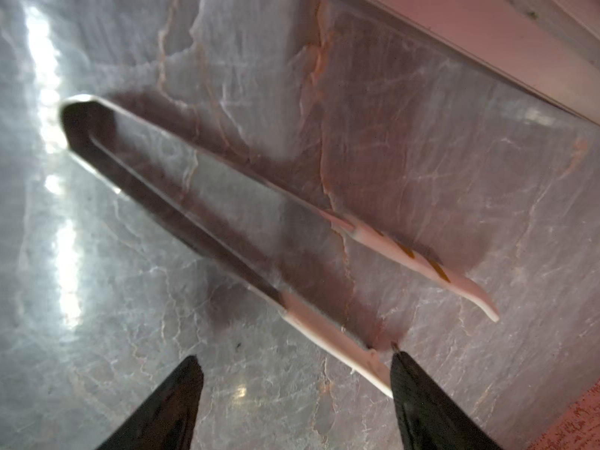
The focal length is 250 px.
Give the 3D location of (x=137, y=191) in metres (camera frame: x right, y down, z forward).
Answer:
(-0.048, -0.009, 0.074)

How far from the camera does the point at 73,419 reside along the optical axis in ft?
0.351

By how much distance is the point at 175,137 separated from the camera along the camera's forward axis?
72 millimetres

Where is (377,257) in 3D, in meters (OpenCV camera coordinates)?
(0.036, 0.014, 0.119)

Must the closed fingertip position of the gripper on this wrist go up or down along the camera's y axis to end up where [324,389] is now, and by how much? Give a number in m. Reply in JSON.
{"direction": "down", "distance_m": 0.046}

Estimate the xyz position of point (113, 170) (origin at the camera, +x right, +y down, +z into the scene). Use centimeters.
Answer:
(-5.2, -1.4, 7.0)

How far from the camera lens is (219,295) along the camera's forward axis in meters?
0.101

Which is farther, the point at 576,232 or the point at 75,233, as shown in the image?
the point at 576,232

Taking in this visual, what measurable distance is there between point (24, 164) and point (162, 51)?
4.5 cm

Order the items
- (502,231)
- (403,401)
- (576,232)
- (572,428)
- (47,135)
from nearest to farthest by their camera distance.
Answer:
(47,135) < (403,401) < (502,231) < (576,232) < (572,428)

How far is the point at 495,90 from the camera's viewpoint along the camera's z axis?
0.328 ft

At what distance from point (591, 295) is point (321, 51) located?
0.311m

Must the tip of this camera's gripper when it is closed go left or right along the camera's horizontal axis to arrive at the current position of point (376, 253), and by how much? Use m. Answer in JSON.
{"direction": "right", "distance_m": 0.037}

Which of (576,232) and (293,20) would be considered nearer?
(293,20)

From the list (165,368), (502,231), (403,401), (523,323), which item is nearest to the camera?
(403,401)

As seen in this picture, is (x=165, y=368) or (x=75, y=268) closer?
(x=75, y=268)

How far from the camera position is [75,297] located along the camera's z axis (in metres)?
0.084

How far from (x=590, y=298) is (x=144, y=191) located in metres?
0.349

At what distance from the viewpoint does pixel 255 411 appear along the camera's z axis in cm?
14.6

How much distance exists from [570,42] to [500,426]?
41.4 cm

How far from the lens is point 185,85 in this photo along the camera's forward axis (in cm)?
6.8

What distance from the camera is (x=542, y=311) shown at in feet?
0.687

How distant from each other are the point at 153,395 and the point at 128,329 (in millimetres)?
34

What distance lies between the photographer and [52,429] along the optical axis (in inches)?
4.16

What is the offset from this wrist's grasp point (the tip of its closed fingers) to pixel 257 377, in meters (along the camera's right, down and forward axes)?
(-0.021, 0.025, 0.037)

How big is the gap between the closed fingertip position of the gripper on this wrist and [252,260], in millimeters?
41

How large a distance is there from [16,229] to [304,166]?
8.6 centimetres
